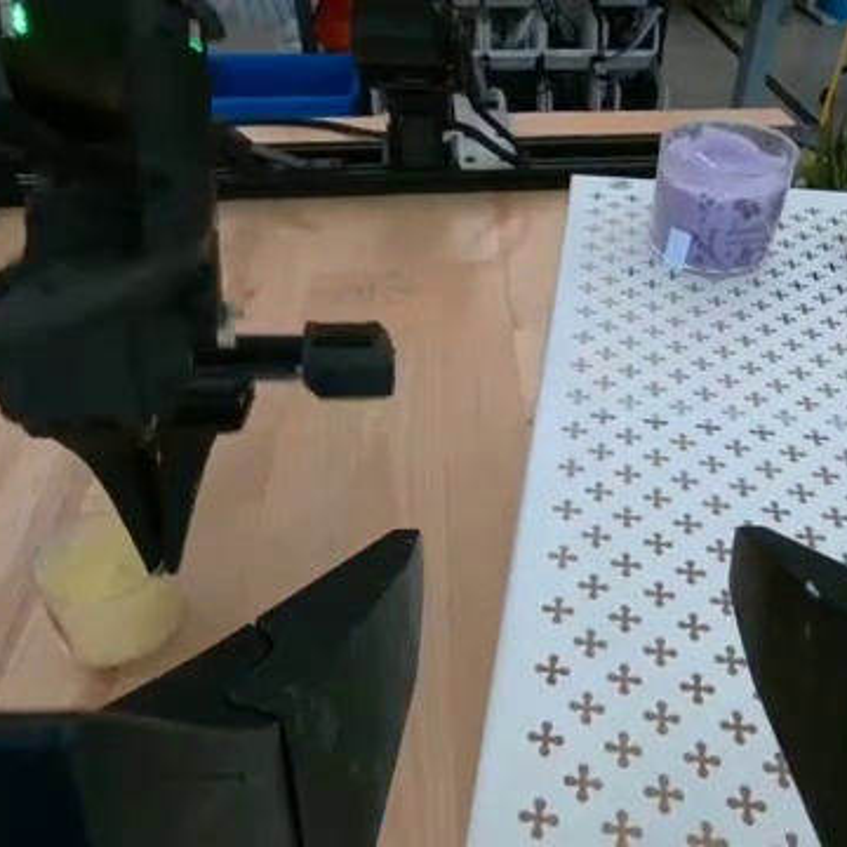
**Give me the width of the purple jar at (725,165), please. A rough figure will do. Don't use digits.**
five centimetres

**i need the depth for the cup at (114,601)
A rough figure will do. Don't use digits.**
thirty centimetres

**Taking depth into account, what's the distance between the purple jar at (725,165) and the cup at (114,601)? A rough figure will do. Don't use digits.**
twenty-nine centimetres

**What is the distance between the camera and the purple jar at (725,165)? A rough figure will do. Don't use digits.**
twenty-eight centimetres

